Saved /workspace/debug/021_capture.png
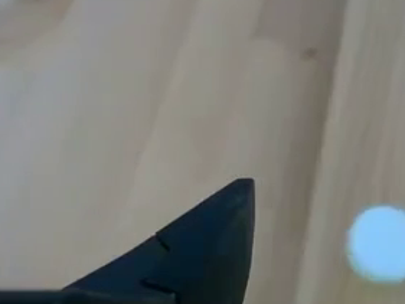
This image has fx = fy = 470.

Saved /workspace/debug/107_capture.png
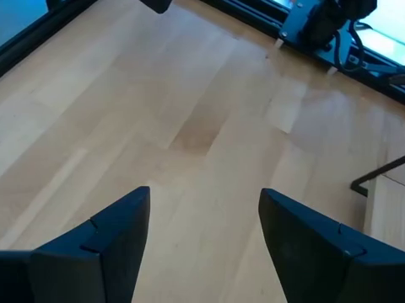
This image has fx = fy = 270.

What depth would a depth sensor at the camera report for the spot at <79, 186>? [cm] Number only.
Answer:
30.7
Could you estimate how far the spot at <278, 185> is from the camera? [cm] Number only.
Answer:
37.5
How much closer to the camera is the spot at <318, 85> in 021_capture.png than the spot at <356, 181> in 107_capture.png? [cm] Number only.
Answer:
9.4
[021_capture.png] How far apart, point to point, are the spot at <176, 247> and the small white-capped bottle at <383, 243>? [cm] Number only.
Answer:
11.1
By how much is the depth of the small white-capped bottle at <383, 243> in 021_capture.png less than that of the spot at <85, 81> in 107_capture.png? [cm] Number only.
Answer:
21.5
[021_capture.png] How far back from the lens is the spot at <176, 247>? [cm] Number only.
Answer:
7.5
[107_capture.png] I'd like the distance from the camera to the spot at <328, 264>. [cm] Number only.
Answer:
6.6
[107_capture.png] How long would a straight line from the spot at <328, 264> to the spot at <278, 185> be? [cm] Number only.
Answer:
31.8
